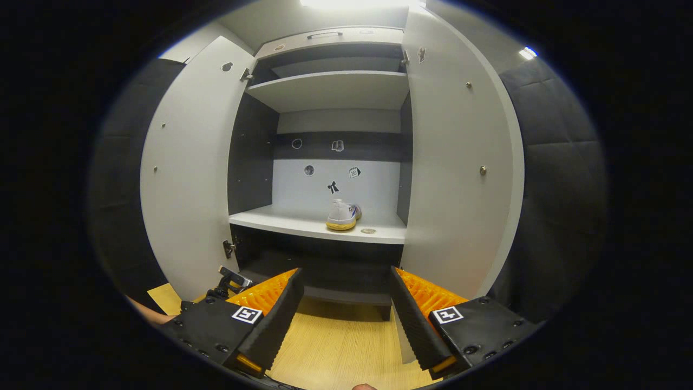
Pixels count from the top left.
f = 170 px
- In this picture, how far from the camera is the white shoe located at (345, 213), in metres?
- The white shoe located at (345, 213) sits about 0.398 m away.
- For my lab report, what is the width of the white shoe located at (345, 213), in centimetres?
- I'd estimate 6.7 cm.
